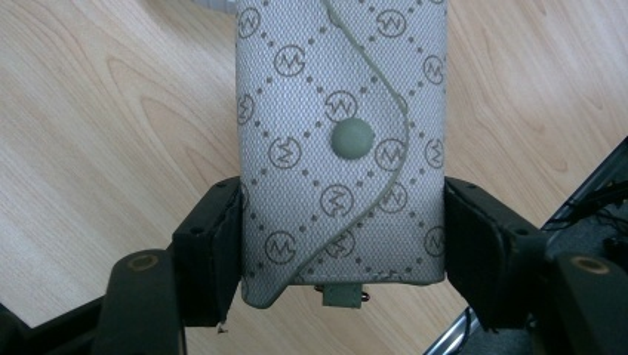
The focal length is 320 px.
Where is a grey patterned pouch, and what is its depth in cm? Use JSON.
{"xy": [341, 139], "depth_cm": 7.2}
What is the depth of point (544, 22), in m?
0.257
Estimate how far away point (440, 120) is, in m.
0.077
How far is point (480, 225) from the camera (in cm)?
6.9
